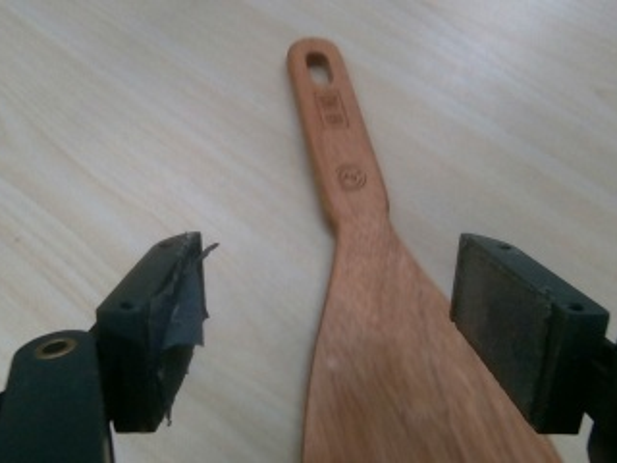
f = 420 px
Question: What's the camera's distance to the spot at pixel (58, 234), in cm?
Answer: About 14.5 cm from the camera.

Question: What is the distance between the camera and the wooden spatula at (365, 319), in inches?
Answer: It's roughly 5.4 in from the lens.

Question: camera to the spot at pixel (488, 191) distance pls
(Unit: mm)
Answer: The camera is 172 mm from the spot at pixel (488, 191).

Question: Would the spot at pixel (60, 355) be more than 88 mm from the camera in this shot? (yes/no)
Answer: no

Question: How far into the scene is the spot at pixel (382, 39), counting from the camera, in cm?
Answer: About 20.5 cm from the camera.

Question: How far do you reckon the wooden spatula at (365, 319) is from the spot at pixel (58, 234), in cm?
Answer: I'd say 11.2 cm.

